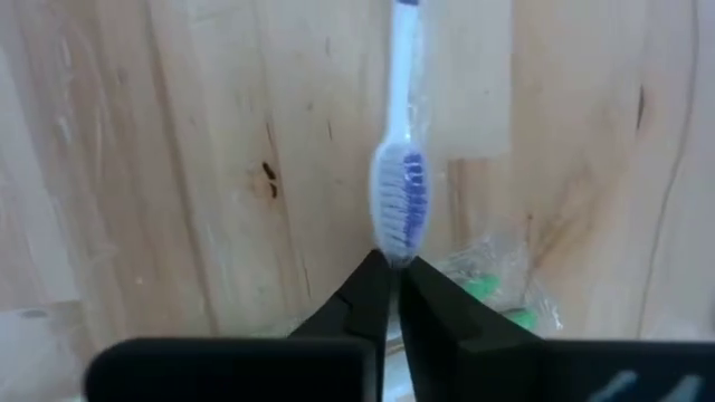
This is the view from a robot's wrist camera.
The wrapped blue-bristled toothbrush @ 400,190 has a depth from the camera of 0.103 metres.
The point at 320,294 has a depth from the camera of 0.113 metres.
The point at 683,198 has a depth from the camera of 0.125 metres.
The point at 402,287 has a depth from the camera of 0.091 metres.
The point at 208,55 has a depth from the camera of 0.094 metres.
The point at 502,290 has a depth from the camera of 0.122 metres.
